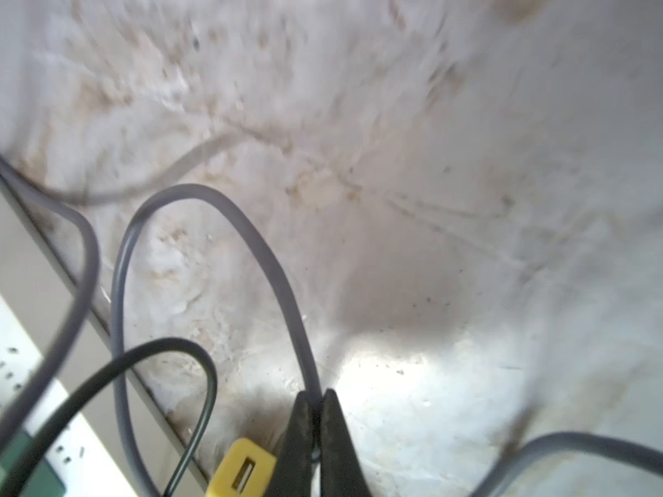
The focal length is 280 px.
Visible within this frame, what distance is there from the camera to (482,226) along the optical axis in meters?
0.10

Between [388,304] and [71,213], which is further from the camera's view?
[71,213]

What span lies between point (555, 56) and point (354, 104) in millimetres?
59

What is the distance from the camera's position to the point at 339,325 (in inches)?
4.58

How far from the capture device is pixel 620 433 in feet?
0.34

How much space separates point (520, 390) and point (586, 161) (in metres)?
0.08

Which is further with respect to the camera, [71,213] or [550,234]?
[71,213]

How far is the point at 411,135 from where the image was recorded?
97 millimetres

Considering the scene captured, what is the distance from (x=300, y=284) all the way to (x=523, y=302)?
8.1 cm

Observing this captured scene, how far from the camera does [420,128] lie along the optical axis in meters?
0.10

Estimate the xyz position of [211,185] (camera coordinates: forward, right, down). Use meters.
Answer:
(0.116, -0.052, -0.025)

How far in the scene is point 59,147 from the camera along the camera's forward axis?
13.0 centimetres

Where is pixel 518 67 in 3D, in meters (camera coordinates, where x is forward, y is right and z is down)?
(0.087, 0.056, -0.051)

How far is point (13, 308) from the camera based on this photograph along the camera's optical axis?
120mm

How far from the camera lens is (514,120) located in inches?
3.56

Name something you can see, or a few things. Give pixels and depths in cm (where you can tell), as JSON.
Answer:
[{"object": "loose yellow charger", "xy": [241, 471], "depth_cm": 11.2}, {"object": "grey cable", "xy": [226, 207]}]

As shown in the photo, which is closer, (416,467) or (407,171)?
(407,171)

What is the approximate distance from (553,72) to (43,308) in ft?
0.73
